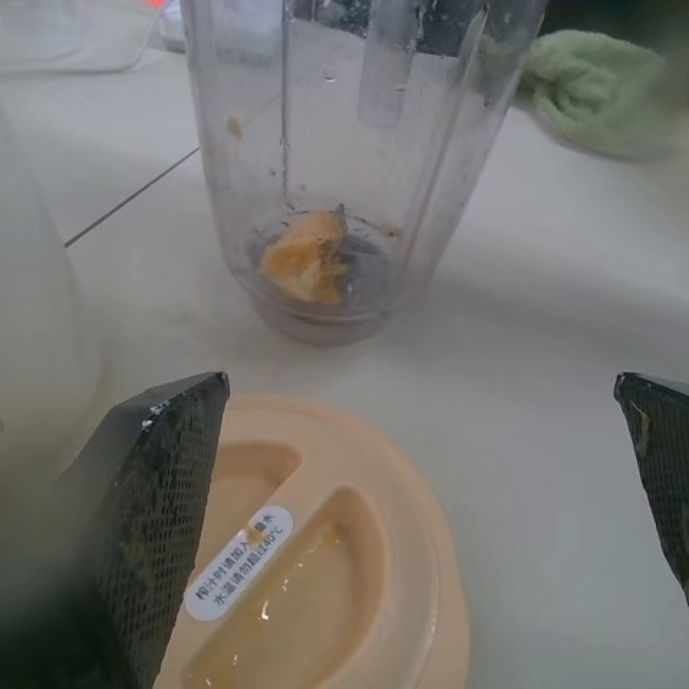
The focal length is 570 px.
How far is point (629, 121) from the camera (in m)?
0.470
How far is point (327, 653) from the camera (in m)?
0.153
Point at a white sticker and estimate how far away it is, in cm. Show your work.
Position in the image: (254, 544)
Opposite edges: (192, 616), (284, 509)
Apparent size = √((284 − 192)² + (616 − 509)²) = 141 px
Physical size ≈ 3.8 cm
Distance = focal length × physical size / apparent size = 570 × 3.8 / 141 = 15.4 cm
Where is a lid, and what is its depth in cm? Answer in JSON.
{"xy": [325, 584], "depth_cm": 16.7}
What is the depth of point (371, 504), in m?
0.179
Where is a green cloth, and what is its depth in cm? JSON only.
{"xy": [593, 82], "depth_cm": 45.9}
